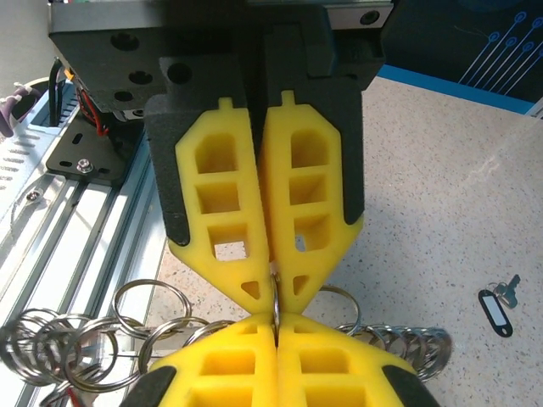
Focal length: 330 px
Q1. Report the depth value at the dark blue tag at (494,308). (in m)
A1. About 0.341 m from the camera.

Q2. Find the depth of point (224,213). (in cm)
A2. Point (224,213) sits about 8.7 cm away.

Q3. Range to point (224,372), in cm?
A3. 7.3 cm or so.

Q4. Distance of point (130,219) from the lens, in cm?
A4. Point (130,219) sits about 31.0 cm away.

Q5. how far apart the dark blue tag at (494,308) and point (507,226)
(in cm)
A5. I get 14.0 cm.

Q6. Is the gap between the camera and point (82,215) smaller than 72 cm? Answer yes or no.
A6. Yes.

